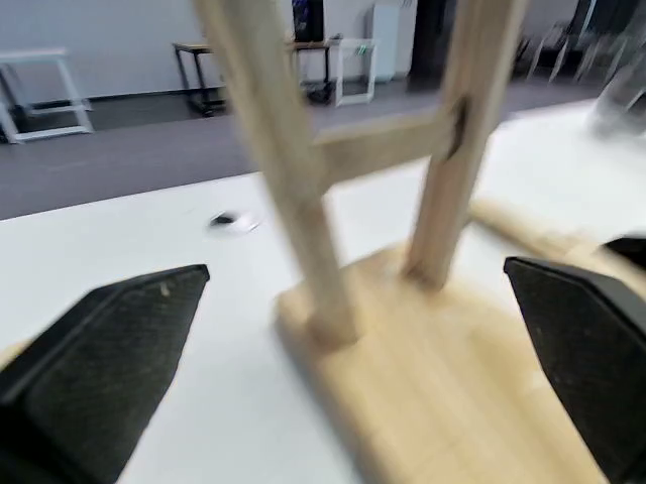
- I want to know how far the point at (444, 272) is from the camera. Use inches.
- 9.9 in
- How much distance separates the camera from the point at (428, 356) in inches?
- 8.1 in
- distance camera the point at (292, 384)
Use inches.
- 8.4 in
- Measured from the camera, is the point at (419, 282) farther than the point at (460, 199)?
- yes
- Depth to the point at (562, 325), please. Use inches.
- 2.8 in
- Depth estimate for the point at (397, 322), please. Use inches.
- 9.0 in
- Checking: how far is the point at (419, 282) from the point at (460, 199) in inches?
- 3.1 in
